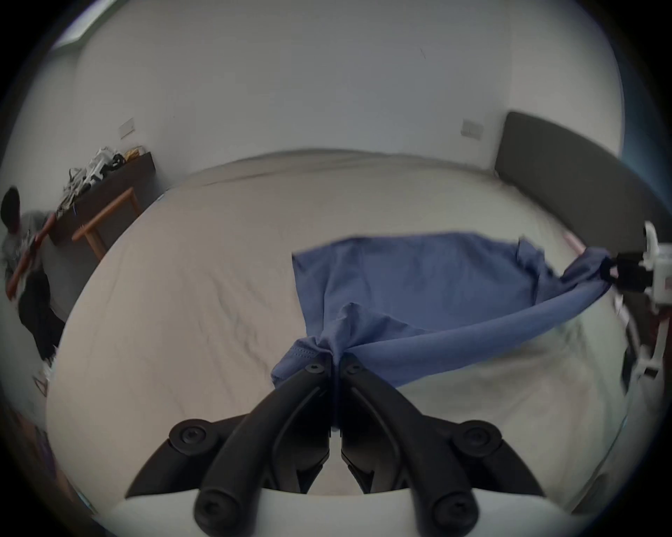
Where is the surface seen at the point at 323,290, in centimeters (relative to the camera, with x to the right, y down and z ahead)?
(-1.7, 2.9, 27.0)

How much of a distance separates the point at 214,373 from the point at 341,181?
588 millimetres

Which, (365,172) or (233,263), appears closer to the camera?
(233,263)

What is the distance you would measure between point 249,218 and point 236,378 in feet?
1.183

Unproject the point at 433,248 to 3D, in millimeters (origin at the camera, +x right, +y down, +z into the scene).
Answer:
(176, -39, 332)

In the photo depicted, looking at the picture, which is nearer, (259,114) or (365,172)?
(365,172)

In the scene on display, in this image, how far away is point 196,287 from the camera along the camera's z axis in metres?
0.283

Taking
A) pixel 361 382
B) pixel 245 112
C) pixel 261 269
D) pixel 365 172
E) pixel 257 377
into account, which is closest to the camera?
pixel 361 382

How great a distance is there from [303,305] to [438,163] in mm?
996

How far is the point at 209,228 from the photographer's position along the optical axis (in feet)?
1.363

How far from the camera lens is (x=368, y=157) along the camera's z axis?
2.692ft

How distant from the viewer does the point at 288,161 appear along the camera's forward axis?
0.772 metres

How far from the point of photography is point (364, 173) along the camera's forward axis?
63.6 centimetres

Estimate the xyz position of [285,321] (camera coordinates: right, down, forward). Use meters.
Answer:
(-0.065, 0.067, 0.244)

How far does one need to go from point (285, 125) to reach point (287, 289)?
95.5 cm

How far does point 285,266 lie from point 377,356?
22.7 cm

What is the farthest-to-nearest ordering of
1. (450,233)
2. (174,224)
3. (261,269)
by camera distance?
(174,224) > (450,233) > (261,269)

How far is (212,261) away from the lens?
32.9cm

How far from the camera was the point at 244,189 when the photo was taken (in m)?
0.573

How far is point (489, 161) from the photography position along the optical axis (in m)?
0.958

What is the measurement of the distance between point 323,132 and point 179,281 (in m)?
0.957

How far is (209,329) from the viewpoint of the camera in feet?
0.755

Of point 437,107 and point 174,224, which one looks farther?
point 437,107
